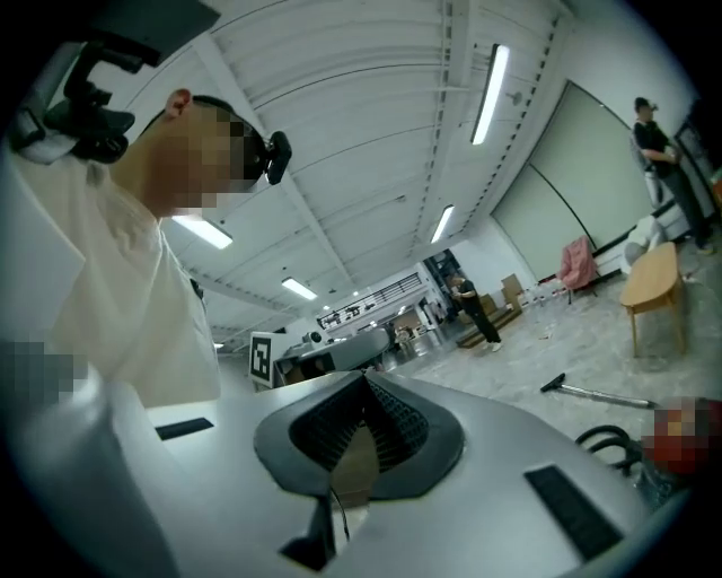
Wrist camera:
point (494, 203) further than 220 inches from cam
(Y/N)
N
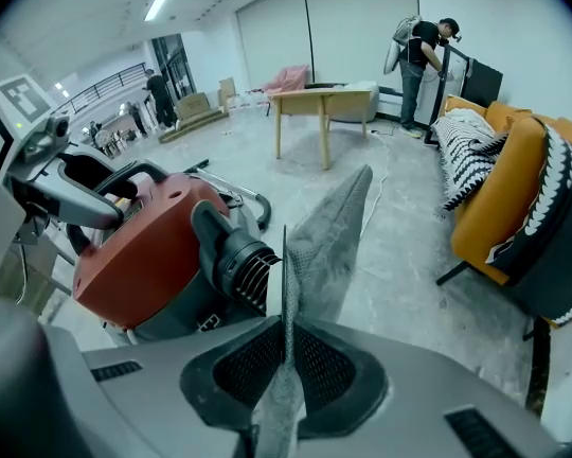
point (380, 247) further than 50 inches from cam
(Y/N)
N
